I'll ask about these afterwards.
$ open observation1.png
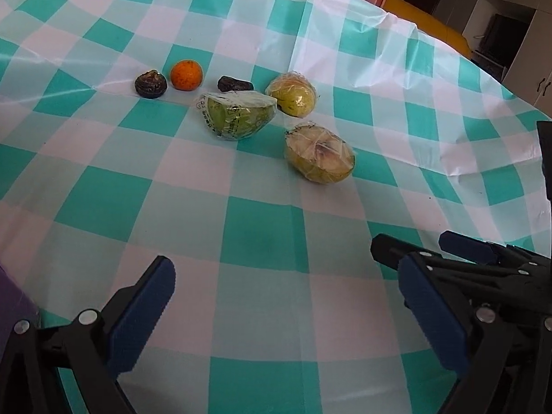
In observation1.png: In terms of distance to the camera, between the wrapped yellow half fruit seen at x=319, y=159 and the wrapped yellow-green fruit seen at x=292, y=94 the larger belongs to the wrapped yellow-green fruit.
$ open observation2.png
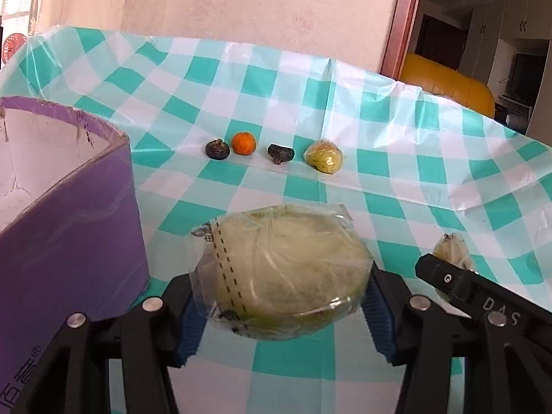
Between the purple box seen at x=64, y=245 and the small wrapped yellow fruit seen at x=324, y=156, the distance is 0.377 m.
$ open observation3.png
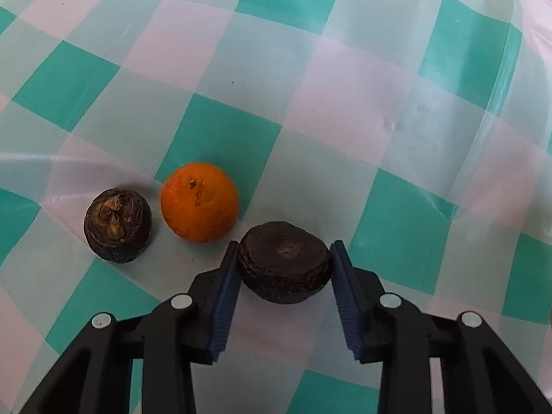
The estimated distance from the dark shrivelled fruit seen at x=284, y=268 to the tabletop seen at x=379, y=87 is 0.106 m.
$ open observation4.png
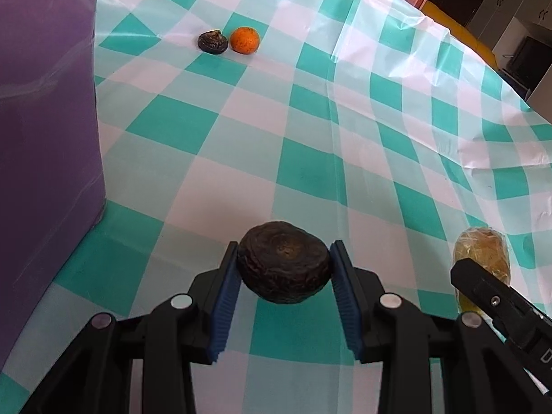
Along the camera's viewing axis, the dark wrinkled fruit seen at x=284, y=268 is 0.105 m out.
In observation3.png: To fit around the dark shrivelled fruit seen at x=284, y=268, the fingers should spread 0.038 m.
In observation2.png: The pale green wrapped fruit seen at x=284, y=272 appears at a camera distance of 0.092 m.
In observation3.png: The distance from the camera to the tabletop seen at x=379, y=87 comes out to 0.141 m.
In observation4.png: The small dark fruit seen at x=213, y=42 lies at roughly 0.290 m from the camera.
